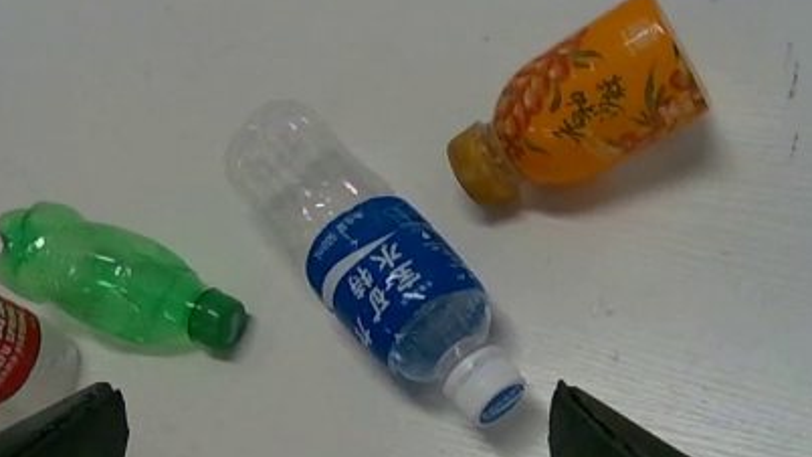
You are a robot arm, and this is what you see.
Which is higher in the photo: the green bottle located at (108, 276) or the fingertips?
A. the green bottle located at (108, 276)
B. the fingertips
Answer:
A.
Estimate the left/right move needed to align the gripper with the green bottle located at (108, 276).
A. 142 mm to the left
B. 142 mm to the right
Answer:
A.
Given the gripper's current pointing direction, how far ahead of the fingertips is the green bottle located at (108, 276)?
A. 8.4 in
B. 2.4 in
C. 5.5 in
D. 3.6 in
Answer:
A.
